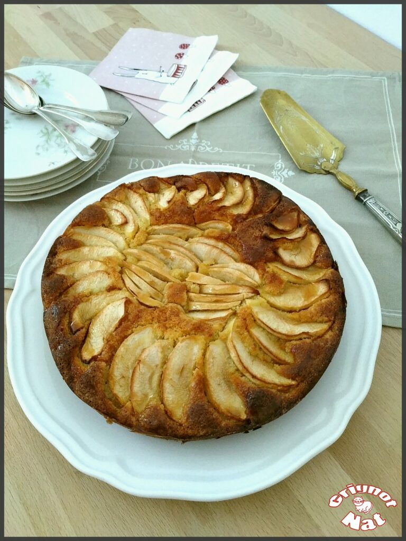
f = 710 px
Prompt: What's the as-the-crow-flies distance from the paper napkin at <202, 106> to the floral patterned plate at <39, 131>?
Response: 8 inches

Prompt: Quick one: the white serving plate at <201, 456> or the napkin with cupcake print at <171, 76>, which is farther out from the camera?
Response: The napkin with cupcake print

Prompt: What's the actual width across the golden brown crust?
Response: 10 inches

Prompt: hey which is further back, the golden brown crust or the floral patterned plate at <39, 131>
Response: The floral patterned plate

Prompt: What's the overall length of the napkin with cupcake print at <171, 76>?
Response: 7 inches

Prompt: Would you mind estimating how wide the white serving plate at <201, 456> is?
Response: 12 inches

